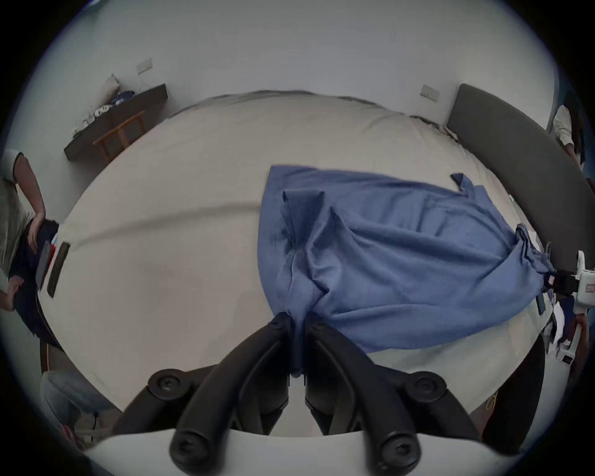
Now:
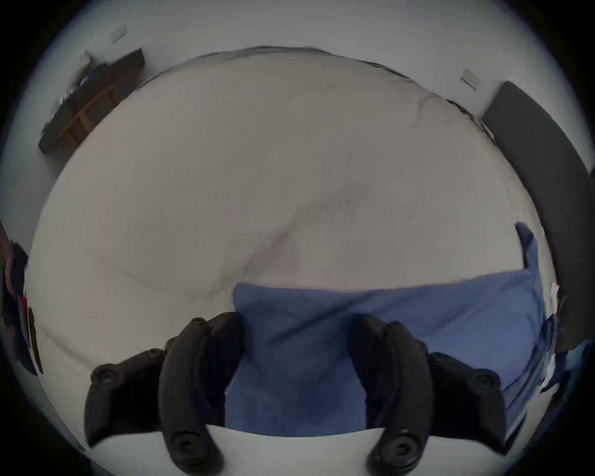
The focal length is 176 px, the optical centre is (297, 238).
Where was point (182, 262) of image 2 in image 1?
[252, 166]
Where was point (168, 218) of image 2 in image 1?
[243, 159]
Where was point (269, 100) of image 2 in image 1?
[277, 127]
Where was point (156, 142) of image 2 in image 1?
[224, 141]
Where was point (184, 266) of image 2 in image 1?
[253, 167]
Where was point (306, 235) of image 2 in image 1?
[294, 160]
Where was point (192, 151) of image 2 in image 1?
[247, 143]
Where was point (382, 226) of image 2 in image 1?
[323, 159]
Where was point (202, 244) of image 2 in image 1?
[259, 163]
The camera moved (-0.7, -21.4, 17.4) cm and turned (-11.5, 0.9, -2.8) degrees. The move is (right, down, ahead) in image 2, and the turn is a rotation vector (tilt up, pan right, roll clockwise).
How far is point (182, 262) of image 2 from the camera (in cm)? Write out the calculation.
Same point in image 1: (252, 166)
Lens distortion: too large to triangulate
Depth ~ 9.9 cm
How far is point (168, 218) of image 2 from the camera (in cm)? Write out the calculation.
Same point in image 1: (243, 159)
Lens distortion: too large to triangulate
Depth ~ 11.0 cm
